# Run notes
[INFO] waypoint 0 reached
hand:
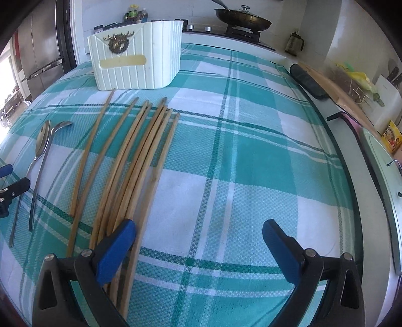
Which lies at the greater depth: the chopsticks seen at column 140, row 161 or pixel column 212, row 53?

Pixel column 212, row 53

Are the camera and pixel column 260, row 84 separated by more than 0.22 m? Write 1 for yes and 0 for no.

1

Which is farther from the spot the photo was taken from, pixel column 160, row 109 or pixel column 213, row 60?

Pixel column 213, row 60

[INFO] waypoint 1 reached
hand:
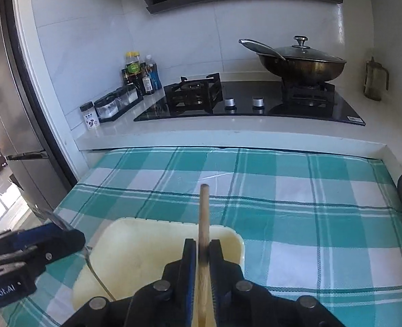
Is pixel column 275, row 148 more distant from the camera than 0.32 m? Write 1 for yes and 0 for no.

1

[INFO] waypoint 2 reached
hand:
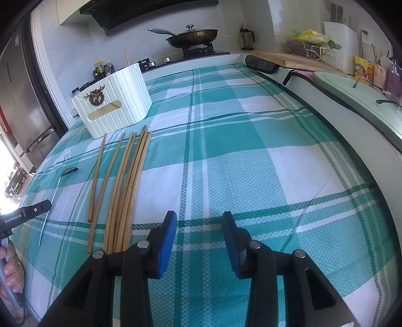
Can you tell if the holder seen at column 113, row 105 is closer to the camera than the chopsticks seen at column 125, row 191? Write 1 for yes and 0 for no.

0

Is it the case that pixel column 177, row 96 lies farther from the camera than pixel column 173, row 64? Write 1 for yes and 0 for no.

0

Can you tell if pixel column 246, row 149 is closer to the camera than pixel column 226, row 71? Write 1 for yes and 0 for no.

1

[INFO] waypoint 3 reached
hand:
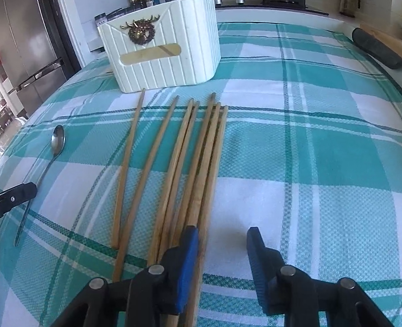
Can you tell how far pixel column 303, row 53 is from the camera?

0.318 m

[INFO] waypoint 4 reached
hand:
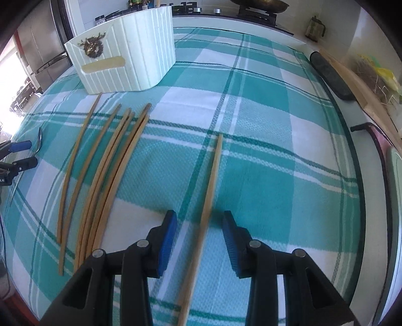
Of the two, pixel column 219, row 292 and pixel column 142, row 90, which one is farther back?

Pixel column 142, row 90

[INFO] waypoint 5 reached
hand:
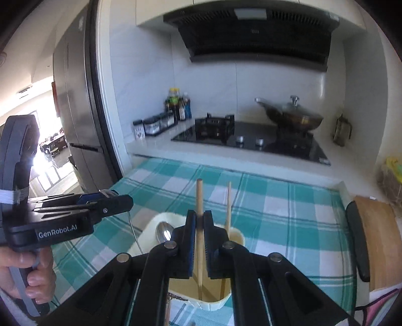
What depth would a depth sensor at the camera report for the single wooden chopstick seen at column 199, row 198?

0.131 m

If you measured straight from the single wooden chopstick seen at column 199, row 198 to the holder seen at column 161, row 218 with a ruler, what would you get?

0.160 m

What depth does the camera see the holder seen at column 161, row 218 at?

0.263 m

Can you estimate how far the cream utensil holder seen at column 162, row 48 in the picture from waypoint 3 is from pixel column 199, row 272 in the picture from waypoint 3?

0.253 m

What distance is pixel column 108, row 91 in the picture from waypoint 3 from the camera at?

0.328 m

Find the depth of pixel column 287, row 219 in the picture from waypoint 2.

0.111 m

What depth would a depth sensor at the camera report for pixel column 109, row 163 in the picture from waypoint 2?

0.216 m

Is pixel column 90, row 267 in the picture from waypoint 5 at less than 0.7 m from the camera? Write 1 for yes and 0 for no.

1

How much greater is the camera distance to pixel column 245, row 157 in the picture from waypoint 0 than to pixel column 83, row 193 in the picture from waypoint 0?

0.045 m

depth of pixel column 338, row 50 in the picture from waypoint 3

0.329 m

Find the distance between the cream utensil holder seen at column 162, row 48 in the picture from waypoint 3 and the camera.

0.232 m

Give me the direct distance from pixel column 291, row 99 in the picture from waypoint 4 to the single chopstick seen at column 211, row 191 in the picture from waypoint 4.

0.202 m

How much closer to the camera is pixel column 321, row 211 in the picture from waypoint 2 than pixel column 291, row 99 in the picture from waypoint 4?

0.090 m

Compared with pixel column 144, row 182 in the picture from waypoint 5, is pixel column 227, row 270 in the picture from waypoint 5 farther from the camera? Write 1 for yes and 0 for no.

0

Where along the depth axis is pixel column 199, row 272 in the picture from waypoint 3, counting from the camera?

0.111 m

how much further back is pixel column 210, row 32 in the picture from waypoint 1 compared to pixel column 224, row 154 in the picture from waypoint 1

0.352 m

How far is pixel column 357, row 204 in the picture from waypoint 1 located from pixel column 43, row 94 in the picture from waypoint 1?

0.941 m

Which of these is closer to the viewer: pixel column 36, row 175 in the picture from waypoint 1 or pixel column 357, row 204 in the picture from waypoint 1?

Pixel column 357, row 204 in the picture from waypoint 1

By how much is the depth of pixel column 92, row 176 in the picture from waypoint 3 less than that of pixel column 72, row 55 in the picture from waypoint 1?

0.450 m

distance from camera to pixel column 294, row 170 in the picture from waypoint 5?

0.463 m

